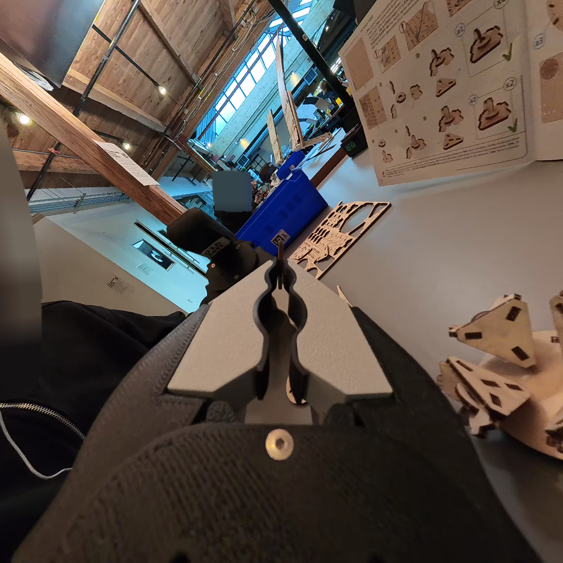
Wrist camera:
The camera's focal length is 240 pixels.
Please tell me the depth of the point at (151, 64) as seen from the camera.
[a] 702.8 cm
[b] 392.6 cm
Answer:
[b] 392.6 cm
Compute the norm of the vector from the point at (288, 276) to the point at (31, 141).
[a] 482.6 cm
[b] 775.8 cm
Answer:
[a] 482.6 cm
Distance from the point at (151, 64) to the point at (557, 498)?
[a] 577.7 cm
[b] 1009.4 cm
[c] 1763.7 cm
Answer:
[a] 577.7 cm
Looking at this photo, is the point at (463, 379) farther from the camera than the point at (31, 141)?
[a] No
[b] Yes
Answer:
[a] No
